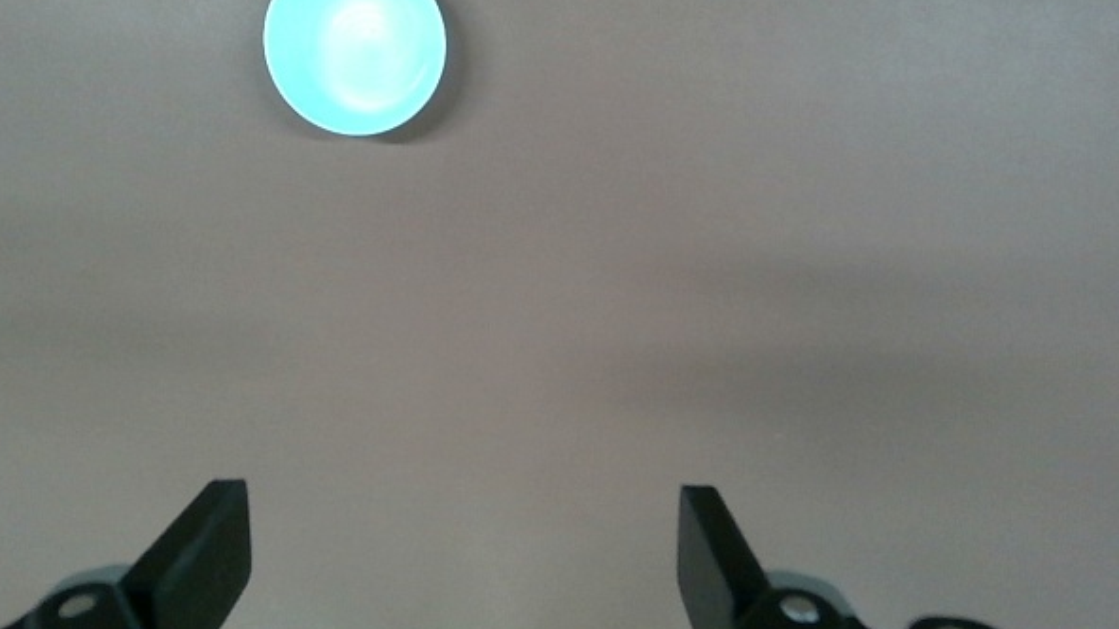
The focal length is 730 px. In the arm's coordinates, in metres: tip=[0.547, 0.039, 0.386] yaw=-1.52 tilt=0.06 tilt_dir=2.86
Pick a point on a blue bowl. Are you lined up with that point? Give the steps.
Blue bowl: pixel (356, 44)
Going straight down, the gripper lands at: (509, 225)
Gap right in the picture: about -0.105 m
Gap up in the picture: about 0.130 m
Picture right, in the arm's axes = (cos(yaw), sin(yaw)) = (cos(-1.52), sin(-1.52)) = (0.051, -0.999)
Picture up, in the arm's axes = (-sin(yaw), cos(yaw)) = (0.999, 0.051)
Move = gap right * picture right + gap up * picture up = -0.105 * (0.051, -0.999) + 0.130 * (0.999, 0.051) = (0.125, 0.112) m
New position = tip + move = (0.547, 0.039) + (0.125, 0.112) = (0.672, 0.151) m
Length of the move = sqrt(0.125^2 + 0.112^2) = 0.168 m
Lined up (within 0.02 m)? 0.168 >= 0.02, so no
